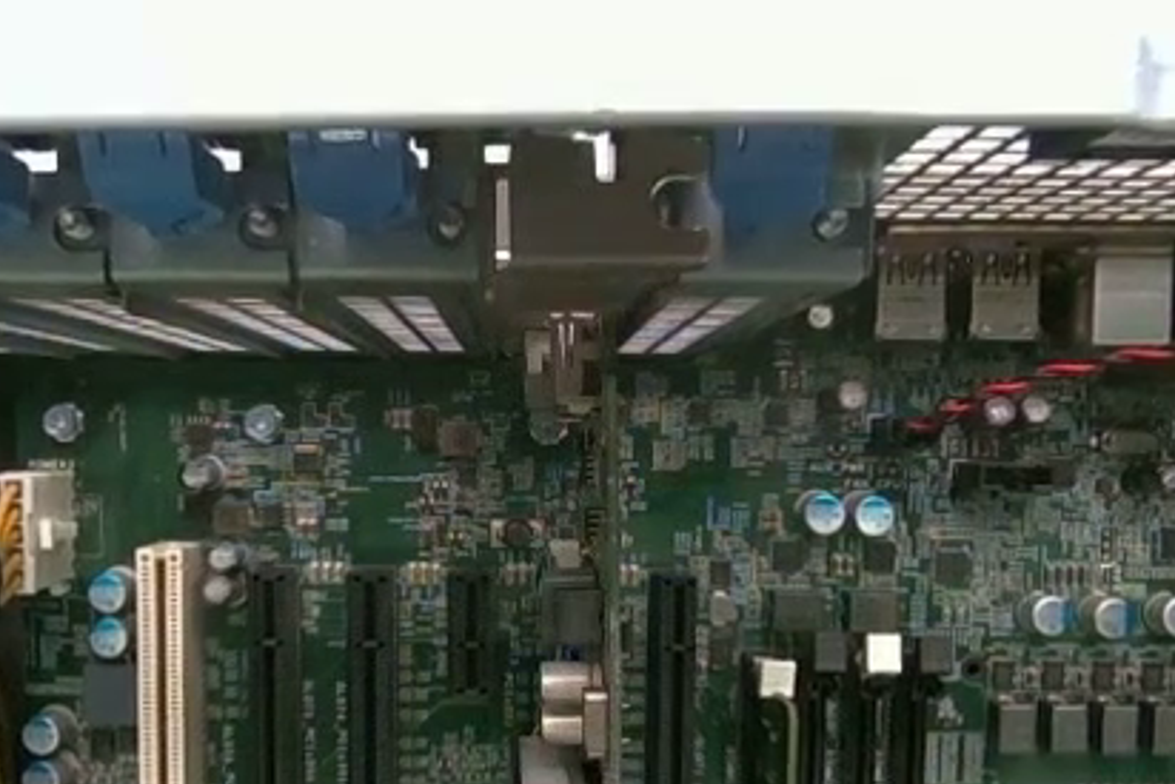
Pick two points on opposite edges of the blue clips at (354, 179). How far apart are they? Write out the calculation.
True span ≈ 1.2 cm
Edge pixels: (295, 179), (417, 179)
Span in the image = 417 - 295 = 122 px
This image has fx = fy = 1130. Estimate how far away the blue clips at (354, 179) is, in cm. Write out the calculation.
Depth = focal length · true span / span in the image = 1130 · 1.2 / 122 = 11.1 cm
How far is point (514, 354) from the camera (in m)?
0.224
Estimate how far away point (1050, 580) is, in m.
0.229
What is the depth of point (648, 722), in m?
0.230
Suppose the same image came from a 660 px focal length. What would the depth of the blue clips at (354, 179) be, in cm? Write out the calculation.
Depth = focal length · true span / span in the image = 660 · 1.2 / 122 = 6.5 cm
